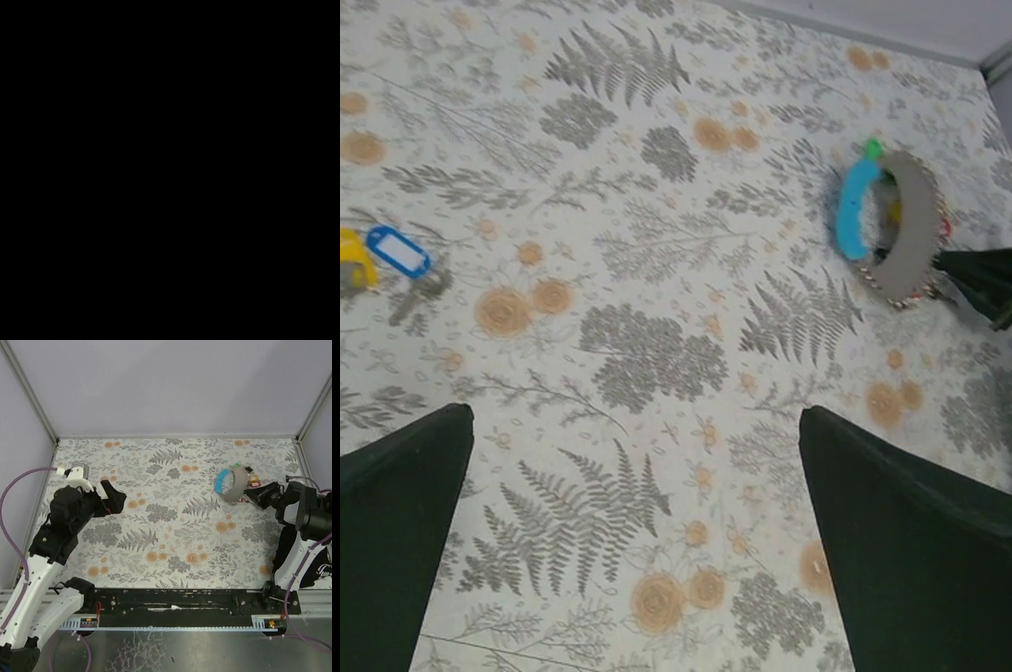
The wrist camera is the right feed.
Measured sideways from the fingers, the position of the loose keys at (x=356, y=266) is 7.6 inches left.
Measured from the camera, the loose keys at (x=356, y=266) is 14.6 inches away.
